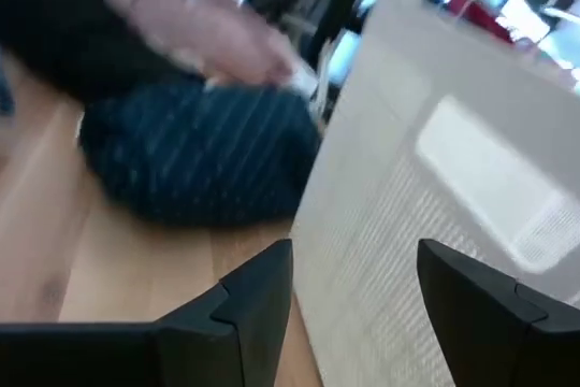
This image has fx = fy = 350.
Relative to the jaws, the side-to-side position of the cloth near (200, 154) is 100 mm to the left.
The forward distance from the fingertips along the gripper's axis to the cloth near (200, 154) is 155 mm.
